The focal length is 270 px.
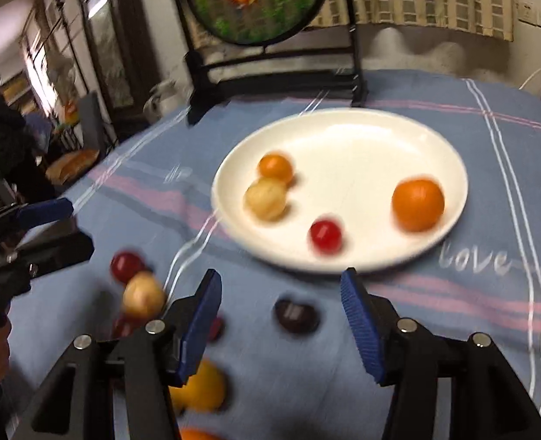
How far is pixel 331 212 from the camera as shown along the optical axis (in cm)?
24.2

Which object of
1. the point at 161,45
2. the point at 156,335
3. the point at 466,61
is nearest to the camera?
the point at 156,335

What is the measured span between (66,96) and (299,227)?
3.094 metres

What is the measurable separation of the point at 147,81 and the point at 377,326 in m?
1.709

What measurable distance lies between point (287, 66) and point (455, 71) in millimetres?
730

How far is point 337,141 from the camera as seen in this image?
0.319m

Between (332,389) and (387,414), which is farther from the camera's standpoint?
(332,389)

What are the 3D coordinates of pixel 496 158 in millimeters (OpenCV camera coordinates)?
(269, -70, 227)

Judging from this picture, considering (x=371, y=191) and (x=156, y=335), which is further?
(x=371, y=191)

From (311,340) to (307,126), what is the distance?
26.8 cm

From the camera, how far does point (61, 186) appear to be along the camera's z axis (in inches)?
56.46

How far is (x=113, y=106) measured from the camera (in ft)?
5.059

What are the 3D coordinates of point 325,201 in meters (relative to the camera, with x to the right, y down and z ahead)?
(0.053, -0.017, 0.255)

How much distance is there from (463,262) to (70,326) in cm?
37.5

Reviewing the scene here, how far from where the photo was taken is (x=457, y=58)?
67.7 cm

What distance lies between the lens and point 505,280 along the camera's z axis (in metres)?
0.140

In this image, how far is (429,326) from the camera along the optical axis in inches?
5.71

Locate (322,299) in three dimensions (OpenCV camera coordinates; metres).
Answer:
(0.037, 0.058, 0.186)

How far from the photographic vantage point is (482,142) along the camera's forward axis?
0.251 meters

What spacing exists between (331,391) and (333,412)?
0.048ft

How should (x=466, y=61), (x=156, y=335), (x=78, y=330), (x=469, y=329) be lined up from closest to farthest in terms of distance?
(x=156, y=335) < (x=469, y=329) < (x=78, y=330) < (x=466, y=61)

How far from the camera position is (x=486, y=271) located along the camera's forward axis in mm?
153

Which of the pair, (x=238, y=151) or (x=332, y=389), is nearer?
(x=332, y=389)
